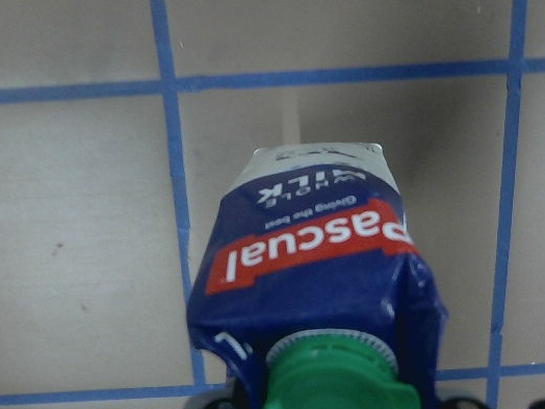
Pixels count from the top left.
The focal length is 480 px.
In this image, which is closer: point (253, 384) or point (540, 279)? The closer one is point (253, 384).
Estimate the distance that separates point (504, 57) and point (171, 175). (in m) Best guess: 0.244 m.
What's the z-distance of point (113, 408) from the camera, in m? Maybe 0.400 m.
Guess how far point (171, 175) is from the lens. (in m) 0.345 m from the camera.
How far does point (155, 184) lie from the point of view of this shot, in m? Somewhere near 0.347 m.
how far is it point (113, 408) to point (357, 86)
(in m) About 0.318 m.
